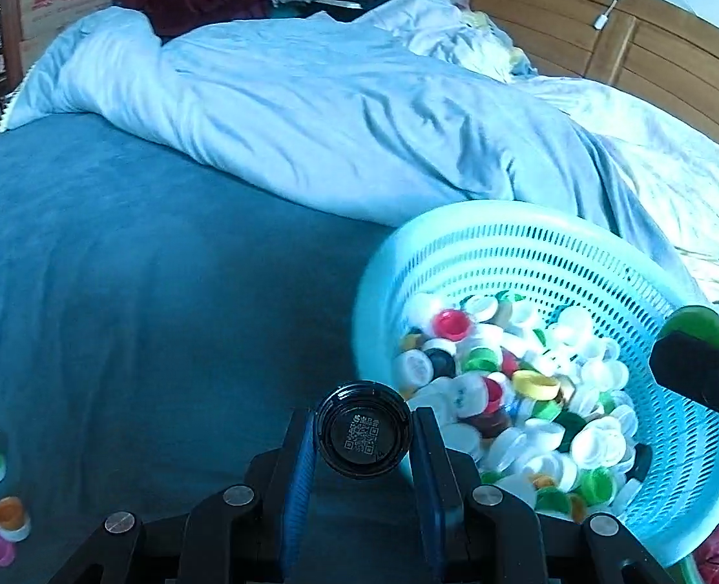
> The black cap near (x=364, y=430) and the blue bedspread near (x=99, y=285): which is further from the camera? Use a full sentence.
Seen from the camera, of the black cap near (x=364, y=430) and the blue bedspread near (x=99, y=285) the further one is the blue bedspread.
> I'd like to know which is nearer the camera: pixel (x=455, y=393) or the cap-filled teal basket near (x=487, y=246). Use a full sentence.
Between pixel (x=455, y=393) and the cap-filled teal basket near (x=487, y=246), the lens is nearest to pixel (x=455, y=393).
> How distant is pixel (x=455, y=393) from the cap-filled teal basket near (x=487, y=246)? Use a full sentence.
The 3D distance between the cap-filled teal basket near (x=487, y=246) and pixel (x=455, y=393) comes to 18.1 cm.
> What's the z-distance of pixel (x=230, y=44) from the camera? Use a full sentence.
Seen from the camera, pixel (x=230, y=44) lies at a depth of 85.2 cm.
